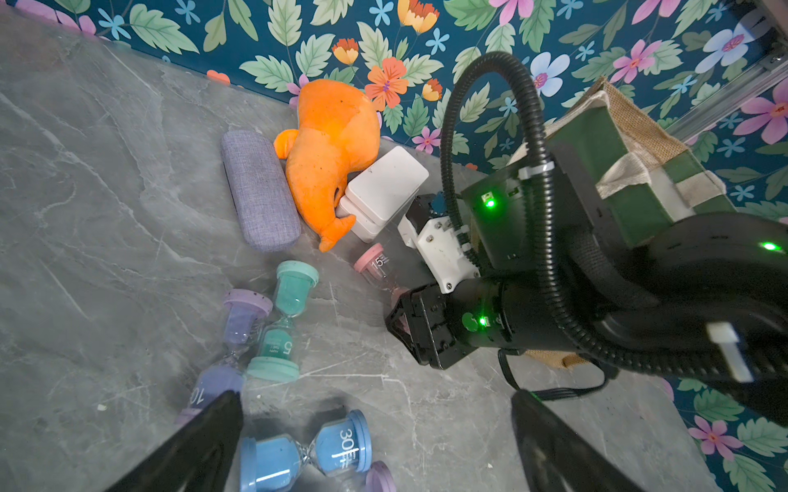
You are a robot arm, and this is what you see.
Determine which is closer to the fingertips between the grey fabric case at column 269, row 219 and the orange plush at column 332, row 147. Answer in JSON.
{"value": "grey fabric case"}
